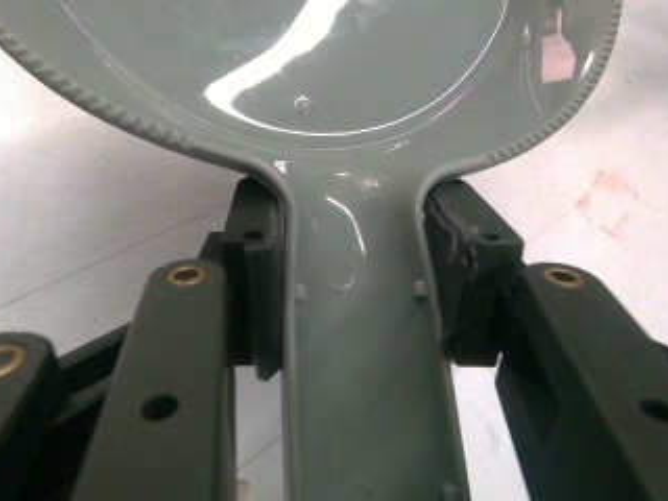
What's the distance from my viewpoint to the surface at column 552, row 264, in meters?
Approximately 0.084 meters.
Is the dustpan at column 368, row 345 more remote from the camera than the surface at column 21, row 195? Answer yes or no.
No.
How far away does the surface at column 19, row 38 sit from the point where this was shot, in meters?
Approximately 0.087 meters.
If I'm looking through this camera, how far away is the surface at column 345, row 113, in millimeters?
Approximately 126 millimeters.
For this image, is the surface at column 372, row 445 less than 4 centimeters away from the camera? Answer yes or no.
No.
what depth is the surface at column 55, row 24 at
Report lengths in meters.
Approximately 0.102 meters.
